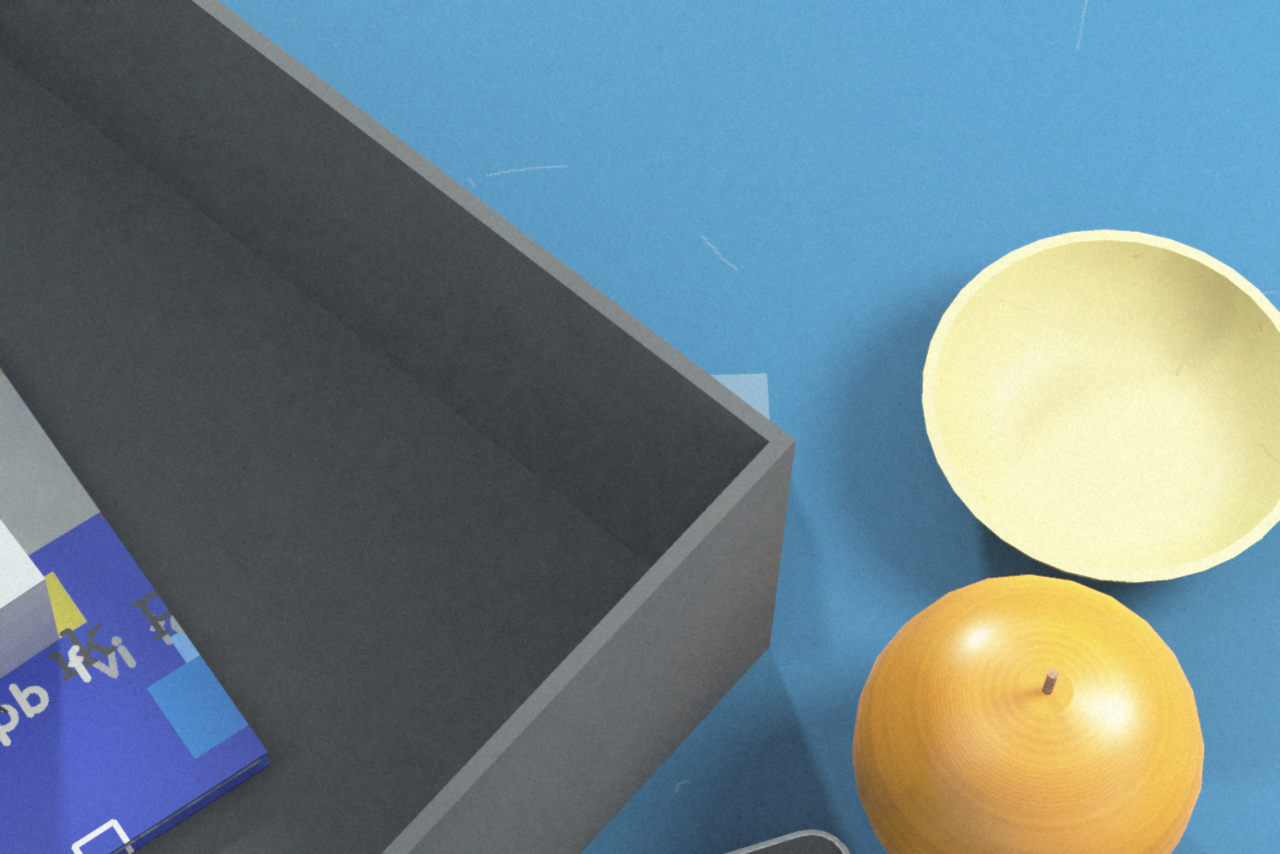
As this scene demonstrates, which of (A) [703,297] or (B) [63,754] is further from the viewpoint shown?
(A) [703,297]

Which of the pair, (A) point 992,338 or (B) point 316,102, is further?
(A) point 992,338

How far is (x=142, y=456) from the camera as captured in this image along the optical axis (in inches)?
32.14

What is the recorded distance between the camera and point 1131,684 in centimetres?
71.5

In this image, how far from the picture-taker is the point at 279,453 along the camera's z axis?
817 mm

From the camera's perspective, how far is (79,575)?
79.1 centimetres

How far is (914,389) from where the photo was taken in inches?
32.72

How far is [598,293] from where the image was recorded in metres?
0.706

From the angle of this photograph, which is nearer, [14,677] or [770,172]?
[14,677]

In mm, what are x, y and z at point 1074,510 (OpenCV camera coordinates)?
(114, 22, 811)

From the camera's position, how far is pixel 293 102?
0.743 m

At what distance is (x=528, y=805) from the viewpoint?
701 millimetres

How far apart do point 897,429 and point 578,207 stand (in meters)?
0.110

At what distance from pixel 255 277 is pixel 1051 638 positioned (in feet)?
0.827

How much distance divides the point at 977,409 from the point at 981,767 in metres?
0.139

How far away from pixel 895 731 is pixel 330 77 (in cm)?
27.2

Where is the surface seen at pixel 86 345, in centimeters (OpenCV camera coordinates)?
(-14.9, -2.2, 83.1)

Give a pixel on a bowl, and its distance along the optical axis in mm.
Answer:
(1111, 405), 825 mm
